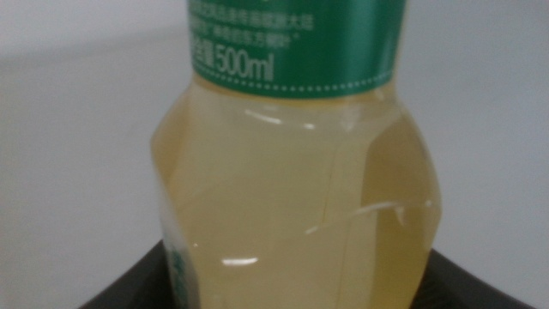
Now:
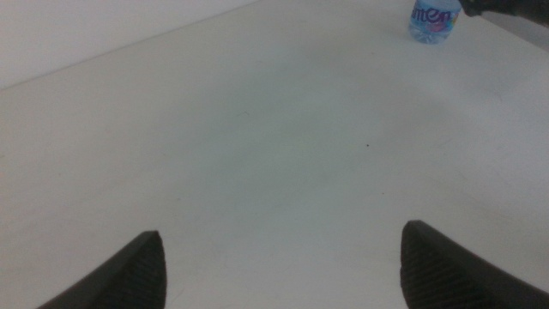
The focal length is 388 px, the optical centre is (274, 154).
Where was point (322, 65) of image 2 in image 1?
[533, 93]
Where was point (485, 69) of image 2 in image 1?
out of view
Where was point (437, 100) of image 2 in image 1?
out of view
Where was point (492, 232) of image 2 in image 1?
out of view
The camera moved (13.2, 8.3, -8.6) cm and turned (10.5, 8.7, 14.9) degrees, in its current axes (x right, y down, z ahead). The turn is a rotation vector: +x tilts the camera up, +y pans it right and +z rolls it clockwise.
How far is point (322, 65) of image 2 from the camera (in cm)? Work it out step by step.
Same point in image 1: (533, 93)
Lens distortion: small
Without the rotation = (533, 93) rotated by (-10.5, -8.7, -14.9) degrees = (438, 115)
Parallax in x = 438 − 322 = 116 px
Pixels from centre = 438 − 274 = 164 px
Depth = (focal length × move right − pixels from centre × move ahead) ÷ parallax = (388 × 13.2 − 164 × (-8.6)) ÷ 116 = (5121.6 − (-1410.4)) ÷ 116 = 6532 ÷ 116 = 56.3 cm
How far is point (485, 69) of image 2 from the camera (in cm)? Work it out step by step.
Same point in image 1: out of view, so can't triangulate
Depth ≈ 56.1 cm
